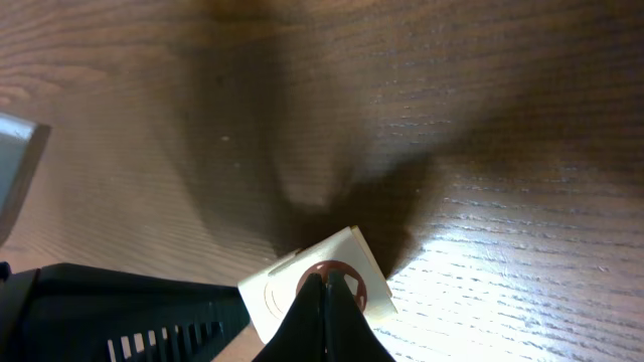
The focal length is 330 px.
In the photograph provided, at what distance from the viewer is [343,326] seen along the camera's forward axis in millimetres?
63

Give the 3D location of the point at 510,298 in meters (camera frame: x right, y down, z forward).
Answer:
(0.075, 0.046, 0.126)

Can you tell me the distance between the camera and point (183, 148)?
0.725 ft

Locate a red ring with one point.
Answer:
[352,274]

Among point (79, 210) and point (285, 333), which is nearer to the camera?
point (285, 333)

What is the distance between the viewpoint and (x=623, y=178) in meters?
0.105

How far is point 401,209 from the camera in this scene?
145 millimetres

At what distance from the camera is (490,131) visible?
0.405 ft

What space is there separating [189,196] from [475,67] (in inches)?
7.33

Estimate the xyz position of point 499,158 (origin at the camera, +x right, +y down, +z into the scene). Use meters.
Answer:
(0.068, -0.008, 0.123)

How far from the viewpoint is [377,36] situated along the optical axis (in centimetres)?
14.2

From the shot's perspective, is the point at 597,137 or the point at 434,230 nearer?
the point at 597,137

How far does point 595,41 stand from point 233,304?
0.551 feet

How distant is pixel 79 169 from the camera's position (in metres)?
0.306

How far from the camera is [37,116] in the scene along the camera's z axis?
346 millimetres

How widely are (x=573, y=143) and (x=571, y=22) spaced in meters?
0.040

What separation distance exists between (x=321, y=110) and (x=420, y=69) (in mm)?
50
